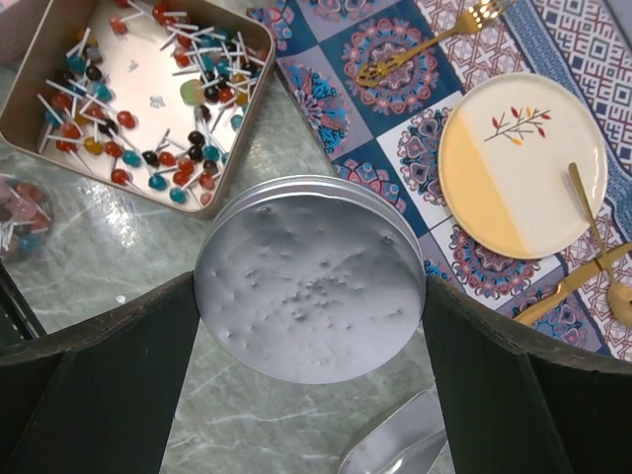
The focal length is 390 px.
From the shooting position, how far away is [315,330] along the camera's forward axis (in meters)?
0.141

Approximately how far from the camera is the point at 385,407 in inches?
16.27

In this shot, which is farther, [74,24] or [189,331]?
[74,24]

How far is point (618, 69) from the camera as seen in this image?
467 mm

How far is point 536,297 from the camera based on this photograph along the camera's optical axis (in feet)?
1.445

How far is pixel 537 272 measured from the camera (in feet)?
1.445

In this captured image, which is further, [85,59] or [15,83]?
[85,59]

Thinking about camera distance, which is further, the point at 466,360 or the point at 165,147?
the point at 165,147

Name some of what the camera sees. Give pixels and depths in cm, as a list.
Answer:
- silver lid [307,252]: 12.9 cm

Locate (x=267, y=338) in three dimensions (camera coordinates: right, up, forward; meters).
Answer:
(-0.021, -0.038, 0.144)

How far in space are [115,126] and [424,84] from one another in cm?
32.4

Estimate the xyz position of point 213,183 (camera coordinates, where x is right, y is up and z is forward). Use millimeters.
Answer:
(-108, 51, 383)

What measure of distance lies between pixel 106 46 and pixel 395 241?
0.391 m

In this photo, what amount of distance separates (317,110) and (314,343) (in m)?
0.311

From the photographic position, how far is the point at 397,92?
423mm

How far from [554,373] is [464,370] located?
0.135 ft

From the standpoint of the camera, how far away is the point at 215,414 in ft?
1.264

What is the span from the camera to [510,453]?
7.8 centimetres
